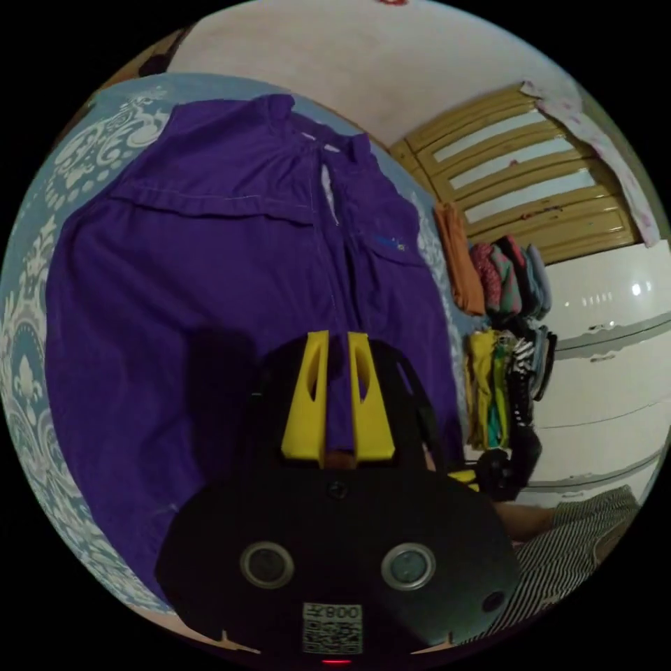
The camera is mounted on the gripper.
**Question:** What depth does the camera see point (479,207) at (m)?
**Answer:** 1.103m

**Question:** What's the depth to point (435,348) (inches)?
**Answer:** 13.2in

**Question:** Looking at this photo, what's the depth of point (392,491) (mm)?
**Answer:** 46mm

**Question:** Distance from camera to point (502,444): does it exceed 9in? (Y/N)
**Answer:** Y

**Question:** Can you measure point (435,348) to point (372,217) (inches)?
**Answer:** 10.1in

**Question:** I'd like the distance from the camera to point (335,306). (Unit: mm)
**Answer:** 229mm

